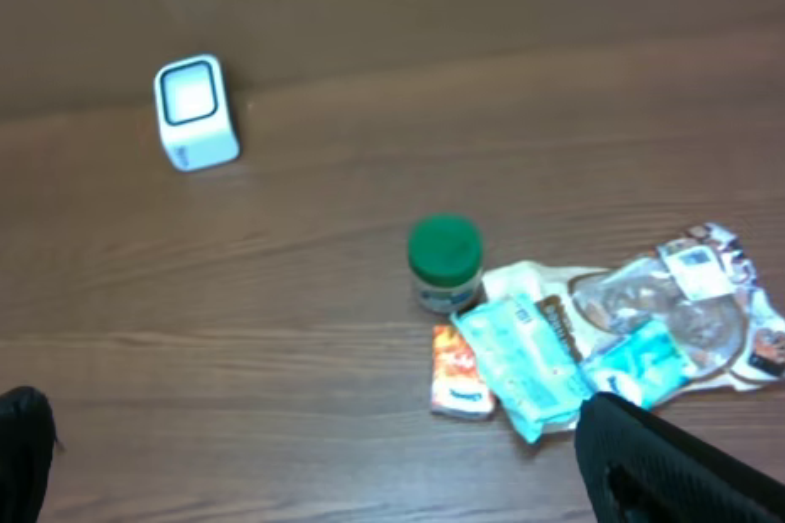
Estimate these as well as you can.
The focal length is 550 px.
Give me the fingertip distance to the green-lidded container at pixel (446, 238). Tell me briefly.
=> Approximately 41.0 centimetres.
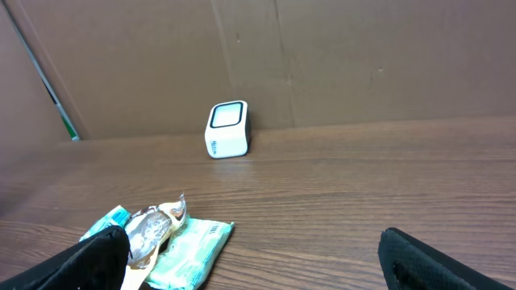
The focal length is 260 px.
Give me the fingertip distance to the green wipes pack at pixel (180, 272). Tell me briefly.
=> Approximately 22.7 centimetres.
